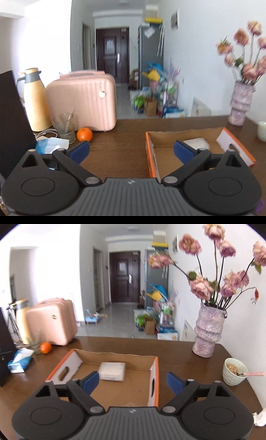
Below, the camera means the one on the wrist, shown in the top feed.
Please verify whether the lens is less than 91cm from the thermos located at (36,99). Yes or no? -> yes
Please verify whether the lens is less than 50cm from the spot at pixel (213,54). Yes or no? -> no
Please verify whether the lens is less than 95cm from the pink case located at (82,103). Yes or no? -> yes
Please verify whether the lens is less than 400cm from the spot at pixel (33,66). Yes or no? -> yes
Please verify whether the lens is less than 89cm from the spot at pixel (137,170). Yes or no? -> yes
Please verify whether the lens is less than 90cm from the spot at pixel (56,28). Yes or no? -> no
